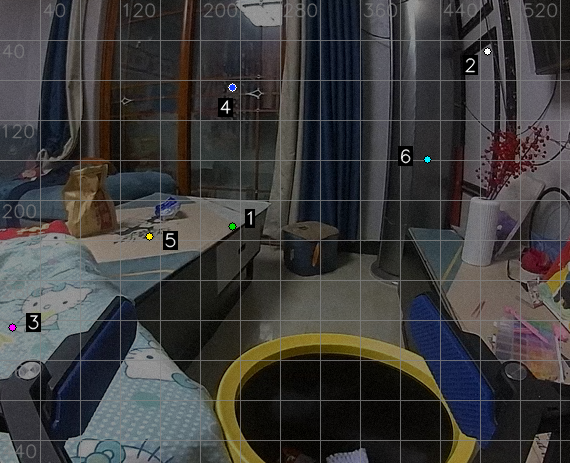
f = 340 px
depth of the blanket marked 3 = 0.27 m.
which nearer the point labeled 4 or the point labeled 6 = The point labeled 6.
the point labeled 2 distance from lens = 1.22 m.
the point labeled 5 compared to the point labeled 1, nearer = The point labeled 5.
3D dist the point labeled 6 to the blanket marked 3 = 1.81 m.
